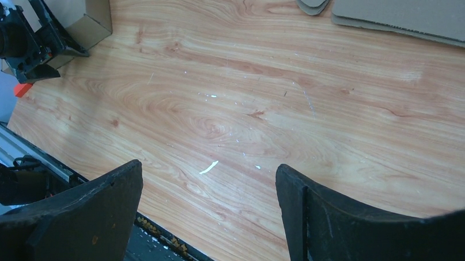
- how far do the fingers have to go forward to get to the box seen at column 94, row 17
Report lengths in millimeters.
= 379
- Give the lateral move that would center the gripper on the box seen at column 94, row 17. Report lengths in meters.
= left: 0.225
